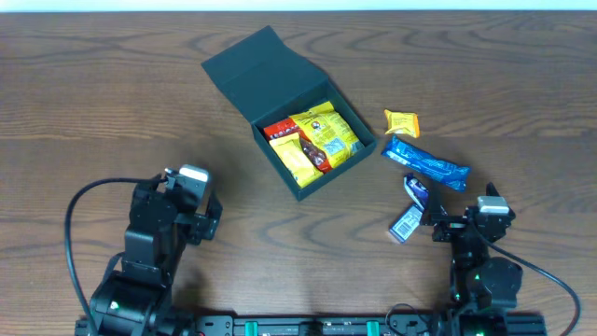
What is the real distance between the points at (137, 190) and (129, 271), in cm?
14.5
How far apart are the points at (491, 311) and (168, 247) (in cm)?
46.2
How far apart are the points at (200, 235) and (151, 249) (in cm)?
16.5
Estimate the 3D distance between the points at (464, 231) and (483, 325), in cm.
14.3
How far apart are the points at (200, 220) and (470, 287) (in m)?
0.418
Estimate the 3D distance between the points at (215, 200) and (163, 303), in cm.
20.7
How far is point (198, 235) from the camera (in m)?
0.674
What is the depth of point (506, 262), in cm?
59.8
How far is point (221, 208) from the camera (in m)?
0.679
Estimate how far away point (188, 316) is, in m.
0.706
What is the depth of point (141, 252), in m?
0.518
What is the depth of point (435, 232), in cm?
73.0
